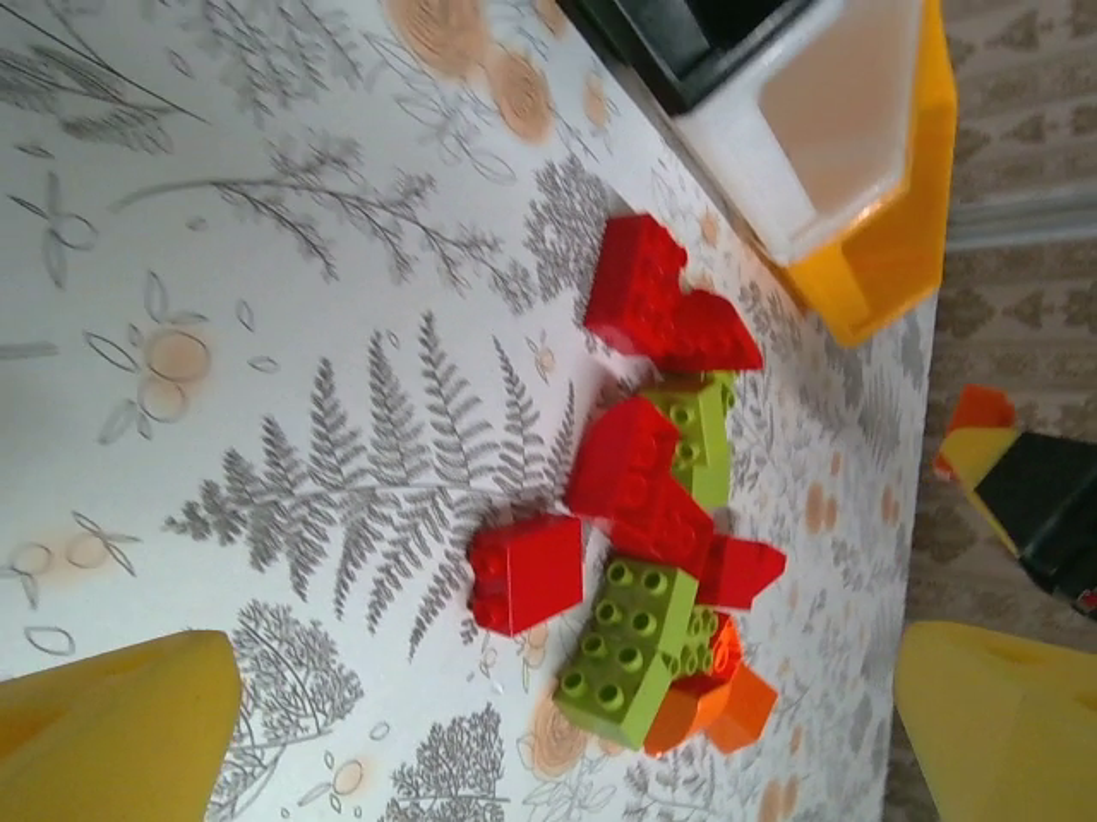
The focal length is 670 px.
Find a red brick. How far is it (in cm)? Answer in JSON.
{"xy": [528, 574], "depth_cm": 21.5}
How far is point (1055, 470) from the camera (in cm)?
29.9
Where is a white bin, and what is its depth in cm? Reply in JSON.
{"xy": [840, 120], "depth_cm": 33.8}
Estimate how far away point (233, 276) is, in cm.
15.4
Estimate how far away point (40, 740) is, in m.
0.064
